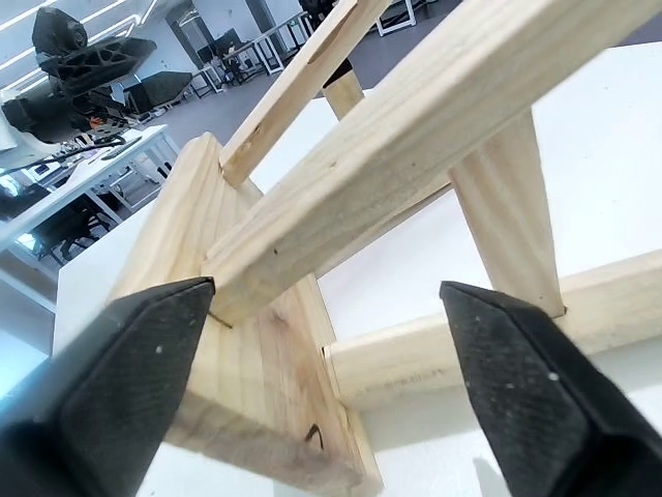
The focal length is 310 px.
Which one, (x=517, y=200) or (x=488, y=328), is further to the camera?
(x=517, y=200)

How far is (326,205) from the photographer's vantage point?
0.093m

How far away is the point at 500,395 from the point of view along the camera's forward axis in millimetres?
69

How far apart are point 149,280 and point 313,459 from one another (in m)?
0.087

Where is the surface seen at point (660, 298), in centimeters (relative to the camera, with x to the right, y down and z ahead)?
(13.7, 1.3, 12.8)

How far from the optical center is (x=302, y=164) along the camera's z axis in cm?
11.1

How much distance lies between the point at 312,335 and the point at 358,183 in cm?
11.7

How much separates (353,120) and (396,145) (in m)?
0.026

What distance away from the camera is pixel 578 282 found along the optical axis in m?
0.143

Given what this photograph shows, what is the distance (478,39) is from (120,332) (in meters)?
0.107

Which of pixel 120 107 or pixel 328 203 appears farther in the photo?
pixel 120 107

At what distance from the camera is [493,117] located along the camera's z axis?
82 mm

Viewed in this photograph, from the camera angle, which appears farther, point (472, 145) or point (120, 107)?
point (120, 107)

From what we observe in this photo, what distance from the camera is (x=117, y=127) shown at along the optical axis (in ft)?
1.077

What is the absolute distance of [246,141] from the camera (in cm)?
23.3

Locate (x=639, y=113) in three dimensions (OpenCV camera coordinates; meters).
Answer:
(0.259, -0.128, 0.257)

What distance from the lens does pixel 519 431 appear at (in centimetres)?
6.2

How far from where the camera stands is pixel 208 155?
0.230m

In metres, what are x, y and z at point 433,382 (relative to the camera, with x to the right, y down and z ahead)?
(0.052, 0.058, 0.156)

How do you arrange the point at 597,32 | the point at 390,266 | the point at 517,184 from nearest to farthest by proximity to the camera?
the point at 597,32 < the point at 517,184 < the point at 390,266

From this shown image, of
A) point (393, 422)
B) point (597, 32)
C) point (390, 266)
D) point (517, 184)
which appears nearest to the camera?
point (597, 32)

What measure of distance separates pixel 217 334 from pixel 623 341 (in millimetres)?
170

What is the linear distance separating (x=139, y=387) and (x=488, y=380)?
0.251 ft
